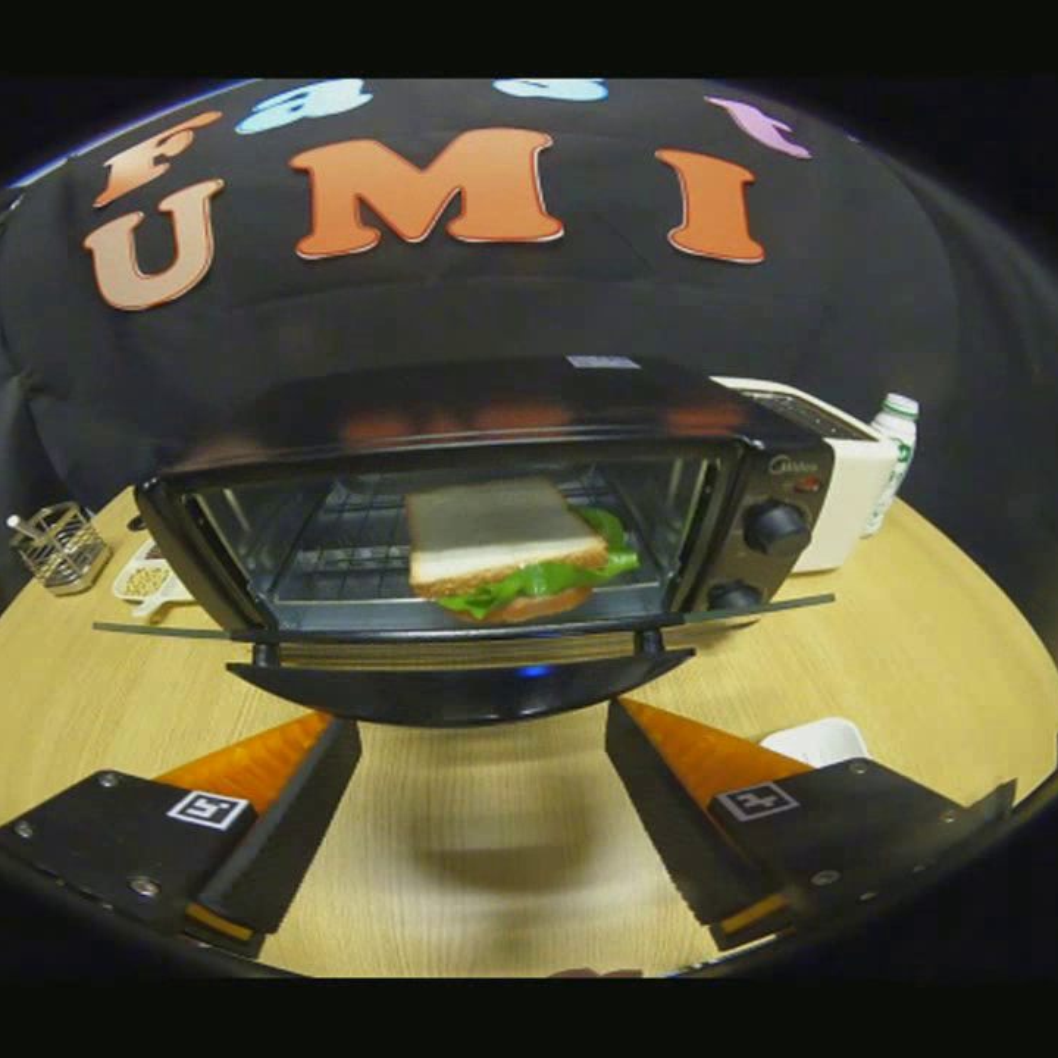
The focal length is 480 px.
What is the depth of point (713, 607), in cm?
27.2
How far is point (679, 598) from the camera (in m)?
0.275
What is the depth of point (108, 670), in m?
0.340
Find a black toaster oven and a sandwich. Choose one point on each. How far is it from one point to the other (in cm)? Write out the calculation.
Black toaster oven: pixel (346, 622), depth ≈ 32.4 cm
Sandwich: pixel (516, 553), depth ≈ 27.2 cm
Difference in the image plane ≈ 12.8 cm
Depth difference = 32.4 - 27.2 = 5.2 cm
Straight-line distance = √(difference in the image plane² + depth difference²) = √(12.8² + 5.2²) = 13.8 cm
